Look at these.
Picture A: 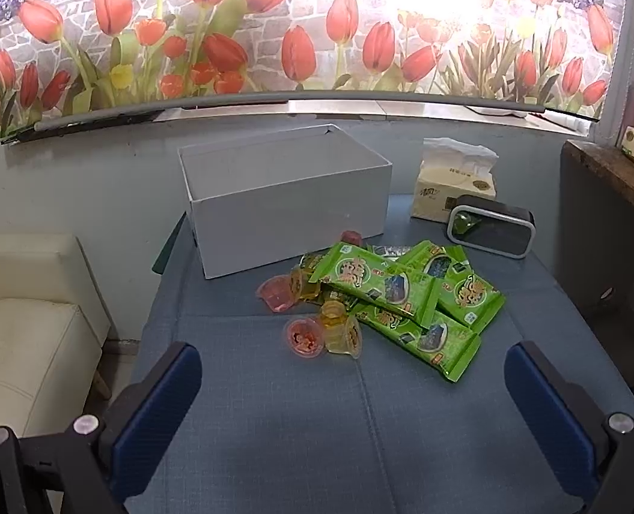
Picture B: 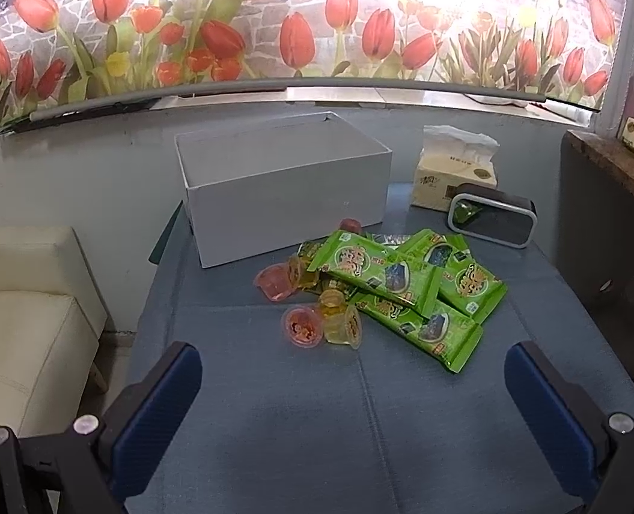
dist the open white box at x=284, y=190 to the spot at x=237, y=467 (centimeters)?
32.4cm.
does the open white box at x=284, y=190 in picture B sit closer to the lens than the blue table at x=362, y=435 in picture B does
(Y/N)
N.
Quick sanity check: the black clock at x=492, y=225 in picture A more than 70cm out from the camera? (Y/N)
N.
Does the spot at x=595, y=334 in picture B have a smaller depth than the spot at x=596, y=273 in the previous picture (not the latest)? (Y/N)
Y.
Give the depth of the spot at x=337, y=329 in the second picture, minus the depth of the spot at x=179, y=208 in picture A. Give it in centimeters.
-40.4cm.
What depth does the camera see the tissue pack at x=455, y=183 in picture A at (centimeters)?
56.4cm.
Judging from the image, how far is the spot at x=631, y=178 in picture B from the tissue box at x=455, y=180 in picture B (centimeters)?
39.2cm.
